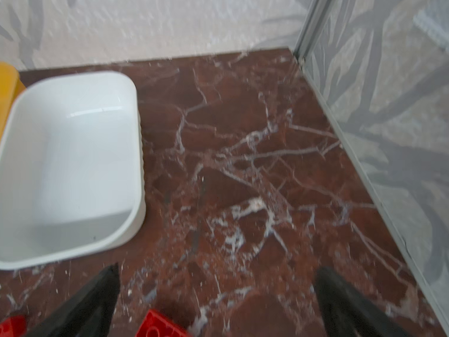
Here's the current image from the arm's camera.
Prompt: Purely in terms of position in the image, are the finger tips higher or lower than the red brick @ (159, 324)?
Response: In the image, the finger tips appear higher than the red brick @ (159, 324).

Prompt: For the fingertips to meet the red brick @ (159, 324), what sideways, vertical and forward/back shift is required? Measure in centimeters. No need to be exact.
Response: Using the gripper's own axes, the move from the fingertips to the red brick @ (159, 324) is 6 centimetres left, 15 centimetres down and 5 centimetres forward.

